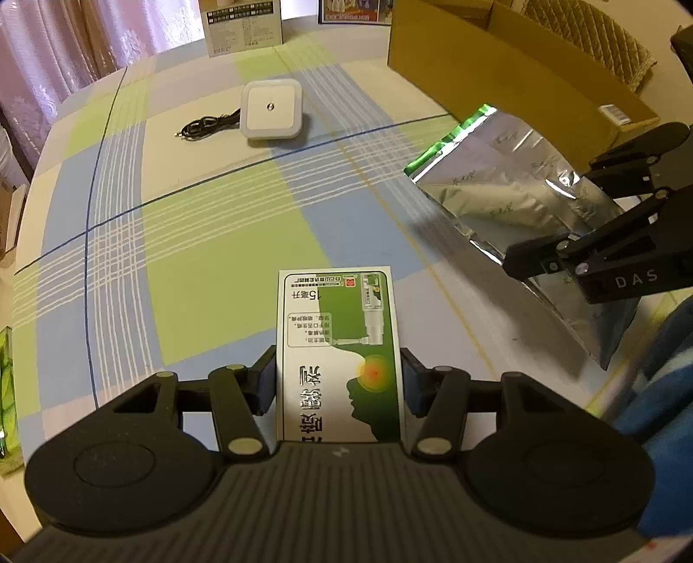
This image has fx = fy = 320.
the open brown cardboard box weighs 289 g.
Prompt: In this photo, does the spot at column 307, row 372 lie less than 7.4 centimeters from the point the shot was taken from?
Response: Nope.

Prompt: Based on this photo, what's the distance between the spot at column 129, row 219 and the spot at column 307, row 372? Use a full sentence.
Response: The distance from the spot at column 129, row 219 to the spot at column 307, row 372 is 26 centimeters.

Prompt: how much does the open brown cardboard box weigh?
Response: the open brown cardboard box weighs 289 g.

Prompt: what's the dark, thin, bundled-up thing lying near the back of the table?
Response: it's a coiled black cable.

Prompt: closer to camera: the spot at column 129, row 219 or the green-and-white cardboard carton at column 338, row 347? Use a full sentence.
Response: Weighing the spot at column 129, row 219 against the green-and-white cardboard carton at column 338, row 347 for camera distance, the nearer is the green-and-white cardboard carton at column 338, row 347.

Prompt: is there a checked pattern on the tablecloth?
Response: yes, the tablecloth has a checked pattern.

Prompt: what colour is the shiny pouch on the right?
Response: silver

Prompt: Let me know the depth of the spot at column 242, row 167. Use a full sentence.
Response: By my estimate, the spot at column 242, row 167 is 30 centimeters from the camera.

